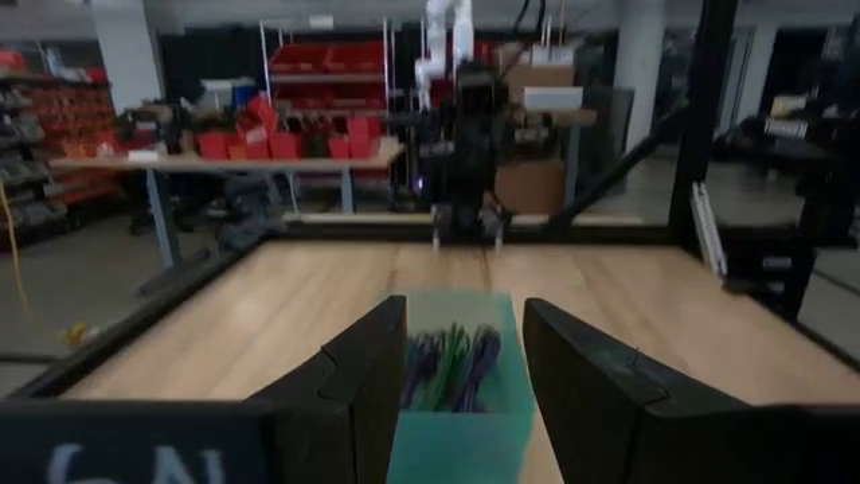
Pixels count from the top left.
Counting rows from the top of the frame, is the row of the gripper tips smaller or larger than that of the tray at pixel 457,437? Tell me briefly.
The row number is smaller for the gripper tips.

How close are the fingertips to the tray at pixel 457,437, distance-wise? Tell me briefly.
About 18.3 cm.

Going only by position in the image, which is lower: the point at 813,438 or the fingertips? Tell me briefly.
In the image, the point at 813,438 appears lower than the fingertips.

